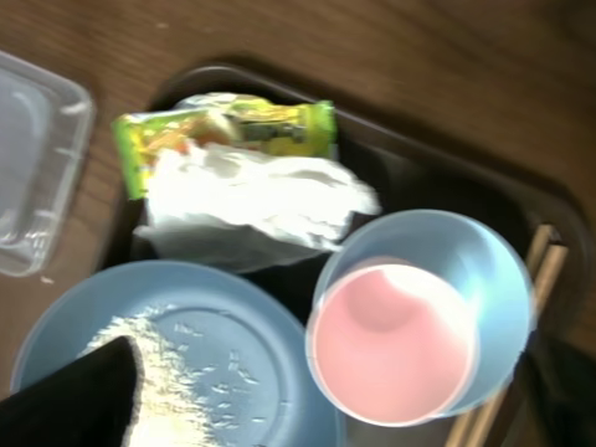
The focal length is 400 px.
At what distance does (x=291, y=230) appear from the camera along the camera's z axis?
25.1 cm

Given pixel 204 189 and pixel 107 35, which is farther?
pixel 107 35

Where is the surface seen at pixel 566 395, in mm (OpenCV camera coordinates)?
(54, 34, 77)

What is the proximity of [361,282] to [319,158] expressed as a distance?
86 mm

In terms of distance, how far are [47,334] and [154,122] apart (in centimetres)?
14.5

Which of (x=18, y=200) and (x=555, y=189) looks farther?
(x=18, y=200)

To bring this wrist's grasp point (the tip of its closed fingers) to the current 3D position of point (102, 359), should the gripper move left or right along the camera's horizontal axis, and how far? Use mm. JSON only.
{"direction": "left", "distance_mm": 46}

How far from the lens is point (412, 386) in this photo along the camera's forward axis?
208 millimetres

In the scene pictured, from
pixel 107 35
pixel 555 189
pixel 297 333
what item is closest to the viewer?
pixel 297 333

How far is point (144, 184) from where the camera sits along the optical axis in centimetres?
26.0

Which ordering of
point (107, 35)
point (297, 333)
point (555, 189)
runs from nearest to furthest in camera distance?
1. point (297, 333)
2. point (555, 189)
3. point (107, 35)

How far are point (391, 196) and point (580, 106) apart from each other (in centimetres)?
13.7

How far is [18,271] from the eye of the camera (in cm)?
29.7

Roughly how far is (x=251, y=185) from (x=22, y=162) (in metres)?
0.17

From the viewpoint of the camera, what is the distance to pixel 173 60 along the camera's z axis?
0.899 feet

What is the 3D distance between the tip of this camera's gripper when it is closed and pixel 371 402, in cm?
12.3

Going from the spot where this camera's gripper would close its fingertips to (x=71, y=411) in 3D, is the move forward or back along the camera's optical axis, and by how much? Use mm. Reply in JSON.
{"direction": "back", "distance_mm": 20}

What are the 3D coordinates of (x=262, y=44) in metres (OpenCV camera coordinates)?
(-0.023, -0.119, 0.268)

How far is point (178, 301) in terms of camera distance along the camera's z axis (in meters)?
0.28

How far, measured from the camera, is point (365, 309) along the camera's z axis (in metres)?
0.26

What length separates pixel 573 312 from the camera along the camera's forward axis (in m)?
0.26

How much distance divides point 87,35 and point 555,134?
0.32 m

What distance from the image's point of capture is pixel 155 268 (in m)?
0.24

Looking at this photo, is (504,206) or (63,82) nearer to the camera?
(504,206)

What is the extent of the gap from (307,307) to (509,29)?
0.745 ft

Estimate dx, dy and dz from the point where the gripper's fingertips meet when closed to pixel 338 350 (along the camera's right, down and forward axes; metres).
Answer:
(0.017, 0.036, 0.127)

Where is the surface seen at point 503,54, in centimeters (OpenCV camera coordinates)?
(13.4, -11.1, 25.2)
